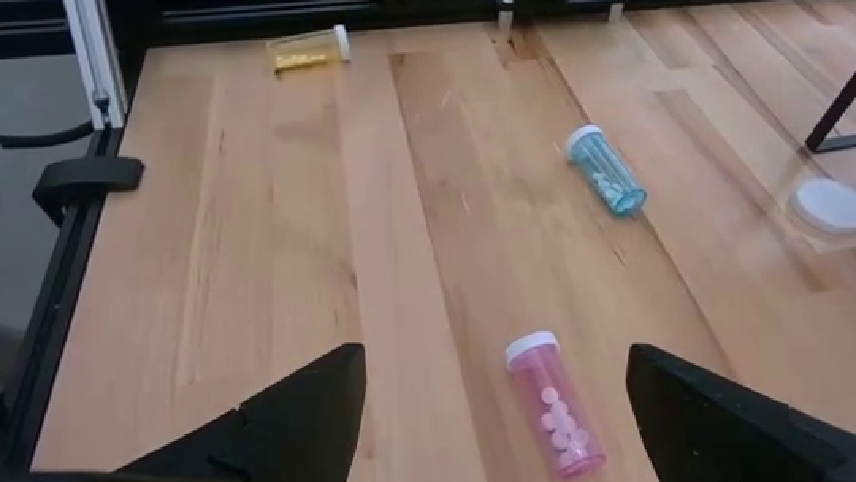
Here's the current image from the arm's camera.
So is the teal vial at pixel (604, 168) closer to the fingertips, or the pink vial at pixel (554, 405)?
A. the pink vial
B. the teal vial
A
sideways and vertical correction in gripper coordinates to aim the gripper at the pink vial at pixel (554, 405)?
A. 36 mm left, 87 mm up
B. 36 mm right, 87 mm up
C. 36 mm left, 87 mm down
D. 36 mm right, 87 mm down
D
